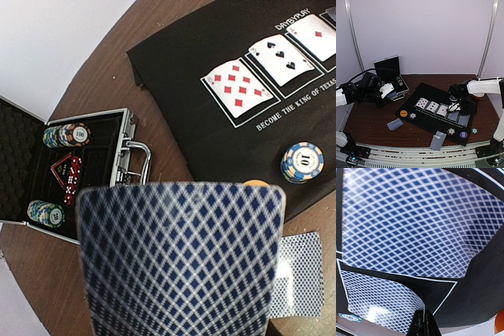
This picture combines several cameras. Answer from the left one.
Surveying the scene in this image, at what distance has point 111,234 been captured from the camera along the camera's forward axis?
0.052 metres

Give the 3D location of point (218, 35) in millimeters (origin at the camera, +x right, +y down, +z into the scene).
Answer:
(77, -215, 333)

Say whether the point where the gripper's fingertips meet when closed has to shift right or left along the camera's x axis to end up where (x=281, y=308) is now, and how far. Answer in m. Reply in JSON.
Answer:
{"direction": "right", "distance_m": 0.113}

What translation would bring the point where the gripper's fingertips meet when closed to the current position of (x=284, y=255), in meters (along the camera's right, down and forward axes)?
(0.115, 0.039, 0.128)

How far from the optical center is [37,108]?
459 millimetres

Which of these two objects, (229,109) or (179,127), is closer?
(229,109)

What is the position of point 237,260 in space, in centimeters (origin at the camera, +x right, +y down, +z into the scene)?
(1.6, 2.2, 5.1)

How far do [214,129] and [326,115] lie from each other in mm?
144

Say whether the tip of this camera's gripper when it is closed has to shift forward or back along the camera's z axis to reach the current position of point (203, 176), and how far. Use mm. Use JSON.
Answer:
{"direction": "forward", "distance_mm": 186}

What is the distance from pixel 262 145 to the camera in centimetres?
26.1

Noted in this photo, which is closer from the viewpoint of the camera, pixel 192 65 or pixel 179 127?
pixel 179 127

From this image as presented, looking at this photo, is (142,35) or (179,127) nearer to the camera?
(179,127)

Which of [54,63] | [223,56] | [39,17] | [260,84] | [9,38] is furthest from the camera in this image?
[54,63]

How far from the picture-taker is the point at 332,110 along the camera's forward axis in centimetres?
23.2

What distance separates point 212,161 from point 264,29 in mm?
232

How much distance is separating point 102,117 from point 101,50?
0.723ft

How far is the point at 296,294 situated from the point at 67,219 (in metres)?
0.356

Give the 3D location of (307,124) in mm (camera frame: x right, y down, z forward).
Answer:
(165, -53, 243)

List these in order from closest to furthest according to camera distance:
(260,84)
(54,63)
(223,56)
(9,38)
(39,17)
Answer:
(260,84)
(223,56)
(9,38)
(39,17)
(54,63)

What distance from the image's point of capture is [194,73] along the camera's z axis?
328 mm

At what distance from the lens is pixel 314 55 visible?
0.844 ft

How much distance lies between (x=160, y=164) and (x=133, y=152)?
5.3cm

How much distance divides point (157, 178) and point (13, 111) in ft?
0.970

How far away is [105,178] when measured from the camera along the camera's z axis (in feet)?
1.024

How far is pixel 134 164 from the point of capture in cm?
34.3

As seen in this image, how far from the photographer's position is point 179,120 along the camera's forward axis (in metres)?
0.313

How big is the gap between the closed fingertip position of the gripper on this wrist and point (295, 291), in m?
0.186
